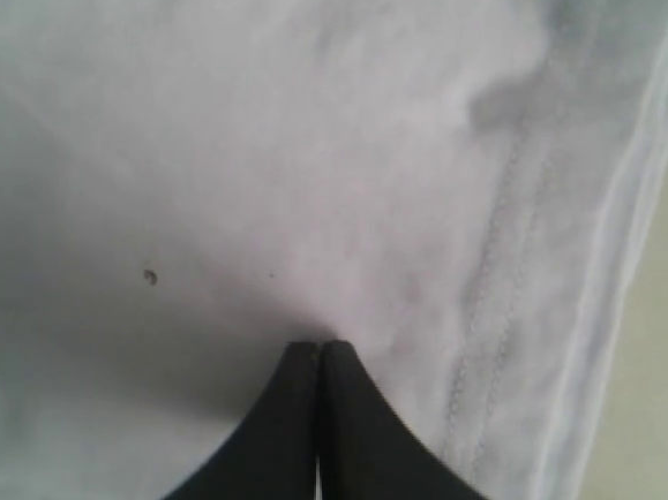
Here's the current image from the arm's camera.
Prompt: When you look at this picture and think about how far things are from the camera, which would you say is nearer, point (646, 345) or point (37, 444)?
Response: Point (37, 444) is closer.

Prompt: Tell me if point (444, 106) is beyond 24 centimetres from the camera. Answer yes or no.
Response: no

Prompt: Measure the straight-line distance from point (646, 345) to point (508, 44).
Response: roughly 7.2 centimetres

Prompt: i need the depth for point (527, 187)
Response: It's roughly 12.6 centimetres from the lens.

Prompt: What's the depth of point (190, 134) in this frame?
Response: Its depth is about 10.9 centimetres.

Prompt: Please report the distance between the lens and point (233, 22).
Response: Its depth is about 11.1 centimetres.

